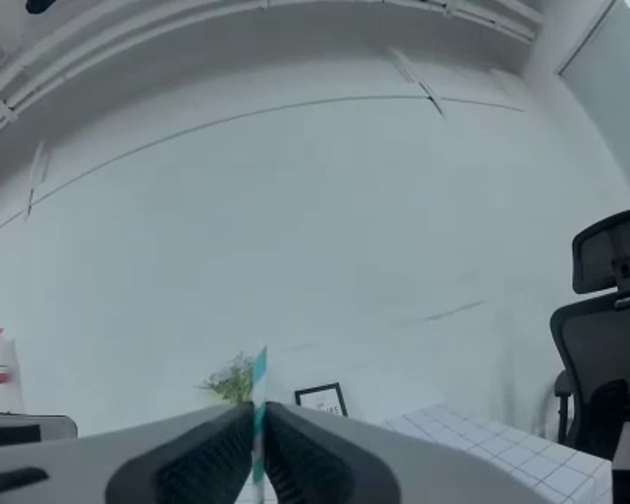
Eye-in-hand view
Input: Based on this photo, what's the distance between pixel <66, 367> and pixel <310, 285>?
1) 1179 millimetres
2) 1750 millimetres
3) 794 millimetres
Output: 1
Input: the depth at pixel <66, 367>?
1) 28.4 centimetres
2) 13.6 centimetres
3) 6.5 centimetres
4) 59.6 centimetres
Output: 4
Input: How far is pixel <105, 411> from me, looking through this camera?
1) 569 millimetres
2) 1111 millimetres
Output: 1
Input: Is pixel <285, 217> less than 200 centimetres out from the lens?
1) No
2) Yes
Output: 2
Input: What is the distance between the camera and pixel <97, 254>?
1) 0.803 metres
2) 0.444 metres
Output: 1
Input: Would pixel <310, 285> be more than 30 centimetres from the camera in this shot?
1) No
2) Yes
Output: 2
